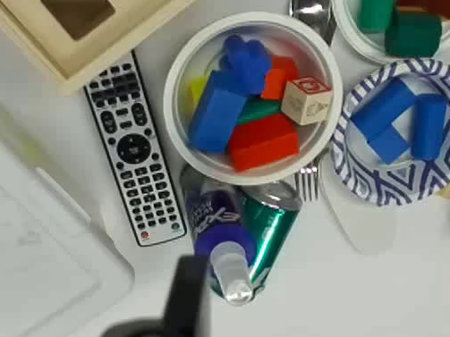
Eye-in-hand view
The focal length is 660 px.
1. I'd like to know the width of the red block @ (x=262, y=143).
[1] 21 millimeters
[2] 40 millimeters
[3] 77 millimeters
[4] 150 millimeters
[2] 40 millimeters
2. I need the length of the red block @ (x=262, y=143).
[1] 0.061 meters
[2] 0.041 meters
[1] 0.061 meters
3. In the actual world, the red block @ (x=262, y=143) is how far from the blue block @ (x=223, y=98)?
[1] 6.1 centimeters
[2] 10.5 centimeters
[1] 6.1 centimeters
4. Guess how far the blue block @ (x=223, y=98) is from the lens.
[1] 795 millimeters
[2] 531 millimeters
[2] 531 millimeters
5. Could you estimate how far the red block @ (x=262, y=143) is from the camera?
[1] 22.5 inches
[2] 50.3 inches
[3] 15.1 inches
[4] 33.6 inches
[1] 22.5 inches
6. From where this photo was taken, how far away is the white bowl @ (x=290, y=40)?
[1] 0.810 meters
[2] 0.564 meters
[2] 0.564 meters
